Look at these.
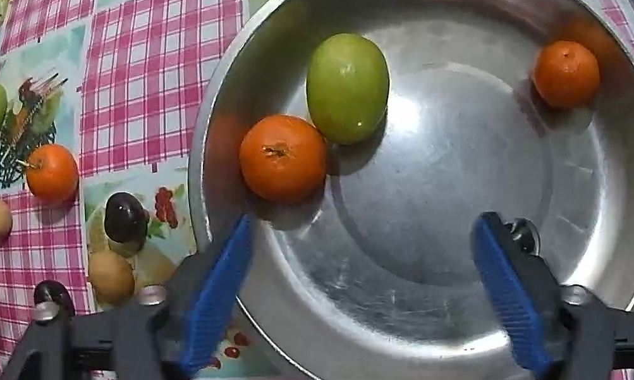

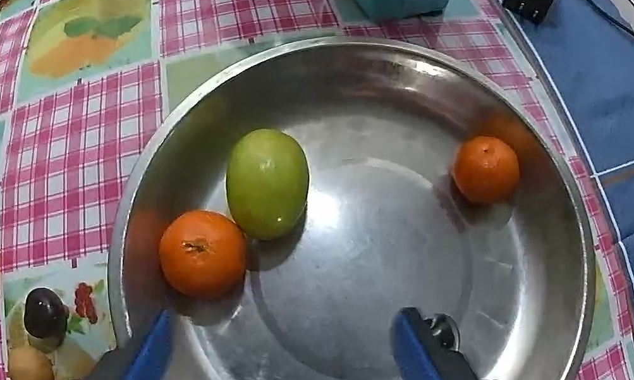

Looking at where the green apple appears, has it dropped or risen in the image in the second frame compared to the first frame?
dropped
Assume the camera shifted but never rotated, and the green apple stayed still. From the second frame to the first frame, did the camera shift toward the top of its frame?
no
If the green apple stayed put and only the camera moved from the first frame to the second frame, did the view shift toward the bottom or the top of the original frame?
the top
